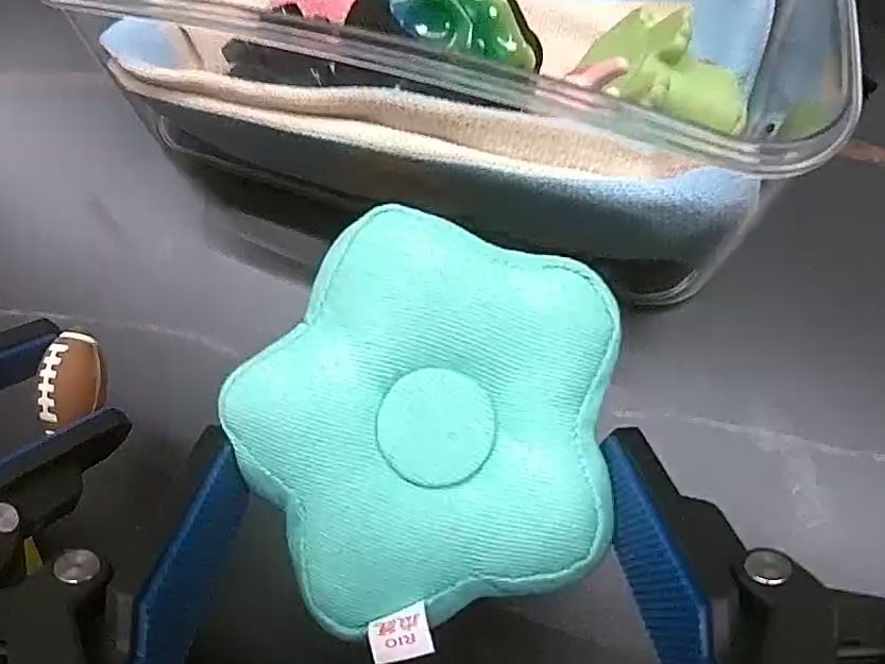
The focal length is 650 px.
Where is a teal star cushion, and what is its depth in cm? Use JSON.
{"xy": [420, 424], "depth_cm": 11.1}
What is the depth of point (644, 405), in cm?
19.1
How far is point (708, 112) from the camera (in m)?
0.180
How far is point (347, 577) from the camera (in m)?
0.104
